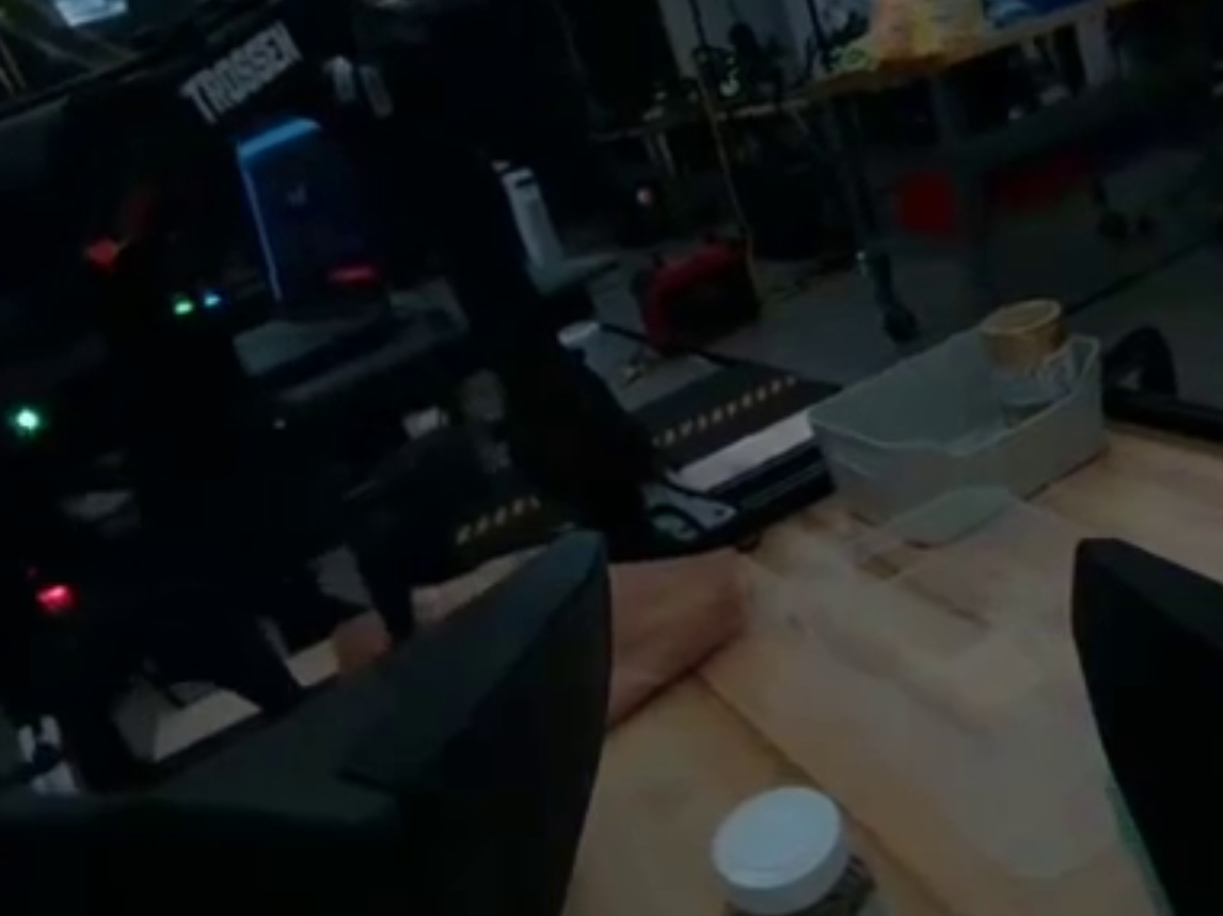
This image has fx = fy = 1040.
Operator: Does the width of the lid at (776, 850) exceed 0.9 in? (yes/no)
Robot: yes
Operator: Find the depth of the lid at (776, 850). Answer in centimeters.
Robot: 34.6
